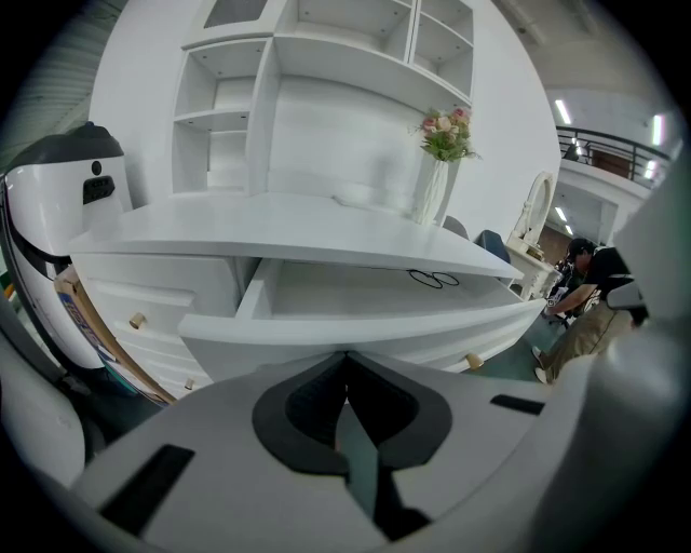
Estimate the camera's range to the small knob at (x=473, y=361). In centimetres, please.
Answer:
15.6
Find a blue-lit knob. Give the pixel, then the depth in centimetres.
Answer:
no blue-lit knob visible
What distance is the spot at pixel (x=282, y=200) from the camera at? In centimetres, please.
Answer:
41.0
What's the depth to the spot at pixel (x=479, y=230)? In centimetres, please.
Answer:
94.7
